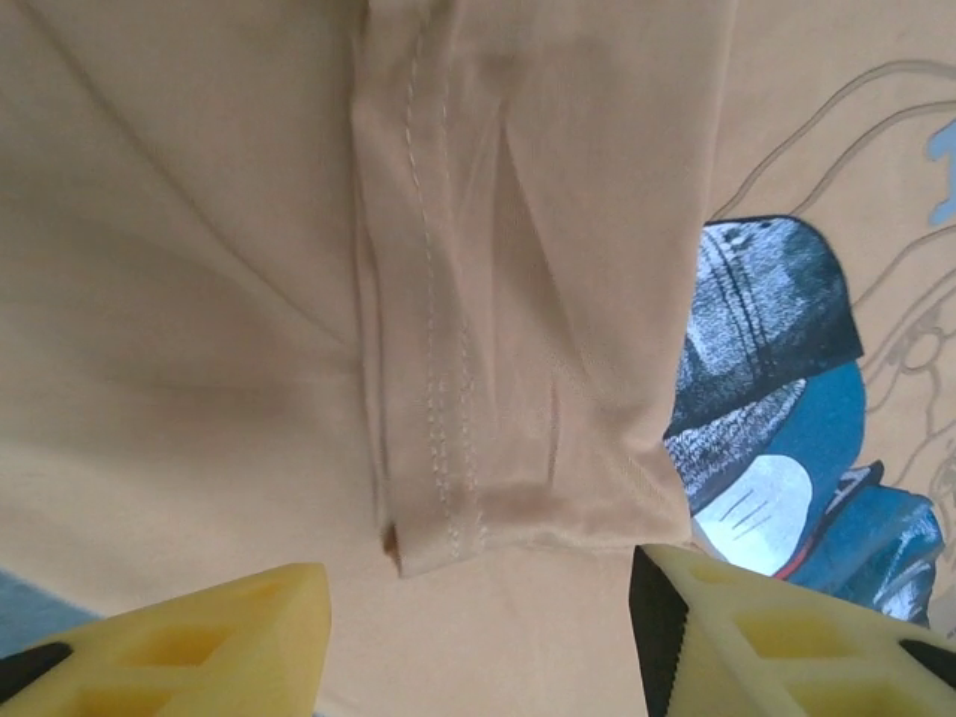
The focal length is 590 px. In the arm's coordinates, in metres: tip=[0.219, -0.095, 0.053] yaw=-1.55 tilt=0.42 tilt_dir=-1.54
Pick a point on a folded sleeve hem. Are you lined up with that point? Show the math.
Folded sleeve hem: pixel (433, 507)
Spot straight below the gripper: (401, 445)
Error right in the image ≈ 0.007 m
Error up in the image ≈ -0.019 m
Image right, in the arm's axes = (cos(yaw), sin(yaw)) = (cos(-1.55), sin(-1.55)) = (0.021, -1.000)
Image up, in the arm's axes = (-sin(yaw), cos(yaw)) = (1.000, 0.021)
Move = error right * image right + error up * image up = 0.007 * (0.021, -1.000) + (-0.019) * (1.000, 0.021) = (-0.019, -0.007) m
New position = tip + move = (0.219, -0.095) + (-0.019, -0.007) = (0.200, -0.102) m
Distance to move = sqrt((-0.019)^2 + (-0.007)^2) = 0.02025 m
Lined up (within 0.02 m)? 0.02025 >= 0.02, so no
